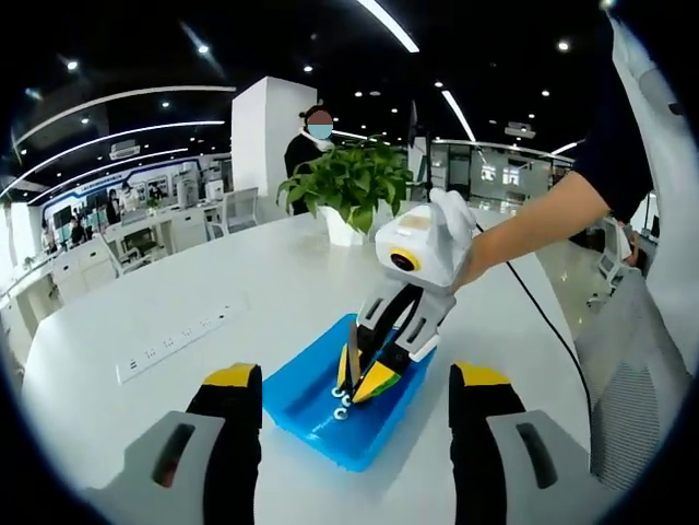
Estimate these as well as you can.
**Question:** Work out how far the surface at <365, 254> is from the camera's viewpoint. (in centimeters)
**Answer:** 65.2 centimeters

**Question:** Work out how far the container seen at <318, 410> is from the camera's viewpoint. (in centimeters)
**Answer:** 20.7 centimeters

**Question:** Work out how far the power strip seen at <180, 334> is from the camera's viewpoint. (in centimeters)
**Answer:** 30.6 centimeters

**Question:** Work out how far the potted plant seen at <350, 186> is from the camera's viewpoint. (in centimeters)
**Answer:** 59.6 centimeters

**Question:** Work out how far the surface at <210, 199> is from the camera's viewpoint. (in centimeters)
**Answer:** 278.3 centimeters

